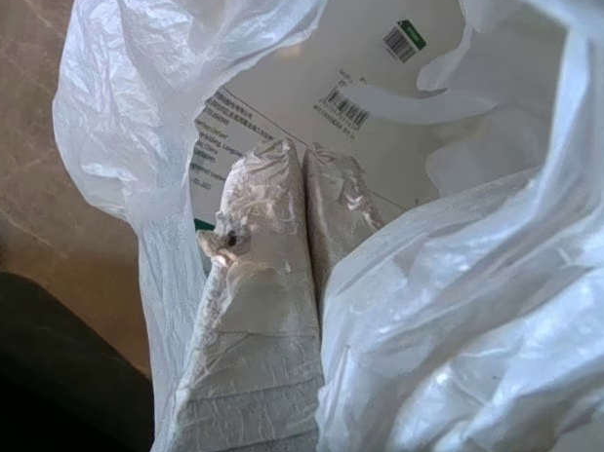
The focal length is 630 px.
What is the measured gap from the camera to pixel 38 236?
422mm

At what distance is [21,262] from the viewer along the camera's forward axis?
433 millimetres

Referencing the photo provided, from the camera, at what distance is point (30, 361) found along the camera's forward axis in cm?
48.0

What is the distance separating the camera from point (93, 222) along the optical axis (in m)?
0.419

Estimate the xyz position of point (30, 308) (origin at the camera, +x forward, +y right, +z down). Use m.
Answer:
(0.455, -0.203, 0.061)

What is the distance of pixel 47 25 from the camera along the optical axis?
1.156ft

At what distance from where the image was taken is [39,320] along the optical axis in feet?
1.512

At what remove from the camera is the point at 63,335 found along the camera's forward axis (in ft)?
1.539

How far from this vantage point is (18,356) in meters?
0.478

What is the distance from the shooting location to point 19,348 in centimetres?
47.3
